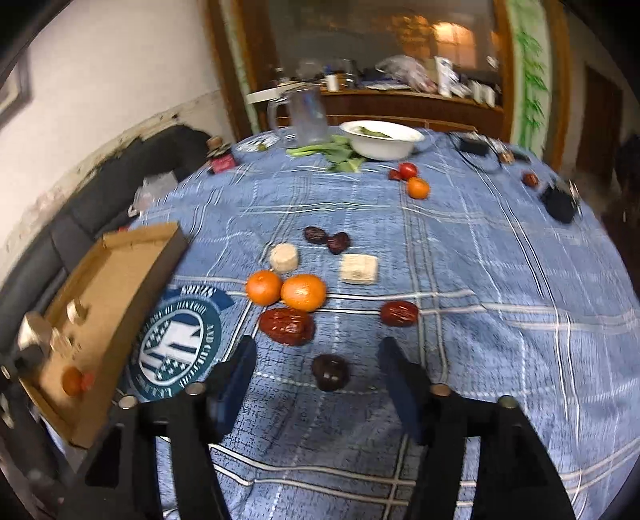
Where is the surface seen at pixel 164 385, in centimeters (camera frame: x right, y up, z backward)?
(-13.5, -9.7, -17.3)

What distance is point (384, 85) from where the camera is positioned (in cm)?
75.7

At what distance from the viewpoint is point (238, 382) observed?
3.41 inches

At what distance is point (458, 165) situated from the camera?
36.6 cm

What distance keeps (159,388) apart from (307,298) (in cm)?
15.9

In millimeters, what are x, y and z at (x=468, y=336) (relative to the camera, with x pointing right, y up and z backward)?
(120, -48, -163)

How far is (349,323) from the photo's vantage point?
0.194 meters

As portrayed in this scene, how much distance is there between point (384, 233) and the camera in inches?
10.12

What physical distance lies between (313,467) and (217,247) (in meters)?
0.267

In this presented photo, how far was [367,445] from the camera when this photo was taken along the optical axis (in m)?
0.127

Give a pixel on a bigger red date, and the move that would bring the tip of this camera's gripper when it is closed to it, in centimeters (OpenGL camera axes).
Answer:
(286, 326), offset (-2.3, -0.1, -4.8)

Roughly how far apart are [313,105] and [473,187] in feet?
1.117

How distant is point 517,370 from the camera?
0.127 meters

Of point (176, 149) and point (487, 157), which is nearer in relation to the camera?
point (487, 157)

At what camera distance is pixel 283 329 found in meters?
0.177

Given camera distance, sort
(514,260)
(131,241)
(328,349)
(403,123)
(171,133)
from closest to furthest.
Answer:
(328,349) < (514,260) < (131,241) < (403,123) < (171,133)

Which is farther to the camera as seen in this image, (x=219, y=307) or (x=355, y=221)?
(x=355, y=221)

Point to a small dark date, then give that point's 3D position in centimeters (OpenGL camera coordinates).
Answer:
(330,372), at (0.9, -6.4, -15.5)

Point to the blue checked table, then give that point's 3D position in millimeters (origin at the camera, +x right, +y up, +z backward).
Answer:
(500, 280), at (180, -4, -191)

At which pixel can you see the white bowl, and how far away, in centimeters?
(382, 140), 35.3 centimeters

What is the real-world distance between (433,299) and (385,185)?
0.215 metres
